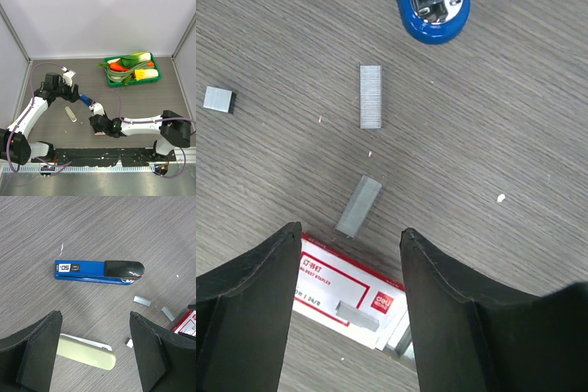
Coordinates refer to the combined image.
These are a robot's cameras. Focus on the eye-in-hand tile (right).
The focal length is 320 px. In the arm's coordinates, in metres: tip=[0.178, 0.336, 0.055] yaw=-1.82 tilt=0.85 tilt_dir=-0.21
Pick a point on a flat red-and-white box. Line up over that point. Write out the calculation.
Flat red-and-white box: pixel (346, 286)
Spot straight below the gripper: (353, 224)
Offset right in the image ~ -0.003 m
Offset up in the image ~ -0.033 m
Image right, in the arm's axes = (cos(yaw), sin(yaw)) = (cos(-1.82), sin(-1.82)) = (-0.247, -0.969)
Image up, in the arm's axes = (-sin(yaw), cos(yaw)) = (0.969, -0.247)
Move = offset right * image right + offset up * image up = -0.003 * (-0.247, -0.969) + (-0.033) * (0.969, -0.247) = (-0.031, 0.011) m
New position = tip + move = (0.178, 0.336) + (-0.031, 0.011) = (0.147, 0.347) m
Distance to move = sqrt((-0.031)**2 + 0.011**2) = 0.033 m
Lined up before moving (within 0.02 m)? 0.033 >= 0.02, so no
